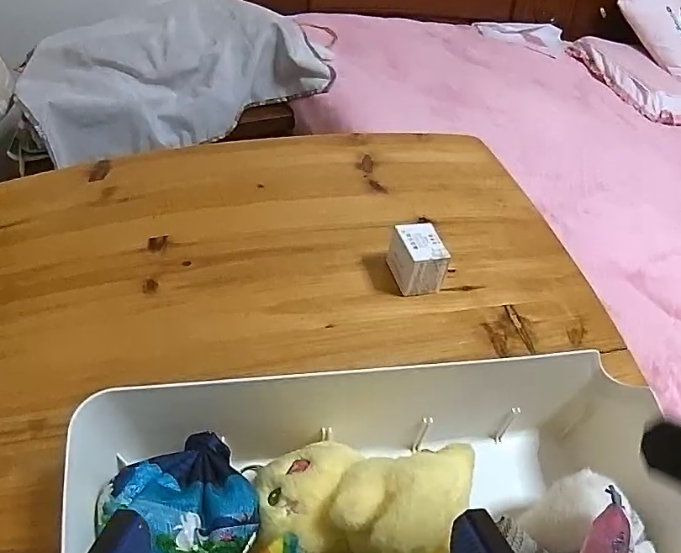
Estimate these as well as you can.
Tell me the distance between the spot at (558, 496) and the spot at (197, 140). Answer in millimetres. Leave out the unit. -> 778
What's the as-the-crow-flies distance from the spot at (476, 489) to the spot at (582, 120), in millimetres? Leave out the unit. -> 944
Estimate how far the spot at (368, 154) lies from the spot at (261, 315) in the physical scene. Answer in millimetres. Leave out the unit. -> 242
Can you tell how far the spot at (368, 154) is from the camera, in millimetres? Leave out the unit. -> 527
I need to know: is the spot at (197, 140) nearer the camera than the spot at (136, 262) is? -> No
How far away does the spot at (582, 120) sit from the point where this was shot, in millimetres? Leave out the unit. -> 980
